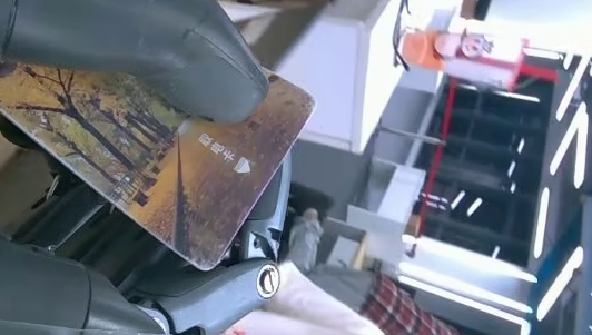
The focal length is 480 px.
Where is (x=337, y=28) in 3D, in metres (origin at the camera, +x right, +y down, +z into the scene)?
(0.049, -0.170, 0.596)

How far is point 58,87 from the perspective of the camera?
0.103 metres

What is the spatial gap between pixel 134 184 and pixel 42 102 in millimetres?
27

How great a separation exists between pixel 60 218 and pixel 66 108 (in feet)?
0.104

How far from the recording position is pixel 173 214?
0.378ft

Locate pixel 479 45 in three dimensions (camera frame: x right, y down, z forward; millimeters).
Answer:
(270, -183, 752)

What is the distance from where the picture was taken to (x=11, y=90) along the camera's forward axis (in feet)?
0.321

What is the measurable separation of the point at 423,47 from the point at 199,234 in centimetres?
72.3

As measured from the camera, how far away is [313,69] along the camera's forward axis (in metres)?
0.647

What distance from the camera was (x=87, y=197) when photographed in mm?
121

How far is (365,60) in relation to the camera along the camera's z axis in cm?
61.2

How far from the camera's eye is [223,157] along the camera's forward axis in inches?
4.84

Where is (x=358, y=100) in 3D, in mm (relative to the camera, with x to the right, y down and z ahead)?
(81, -89, 655)

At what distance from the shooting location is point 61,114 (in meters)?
0.103

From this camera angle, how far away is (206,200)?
0.120m
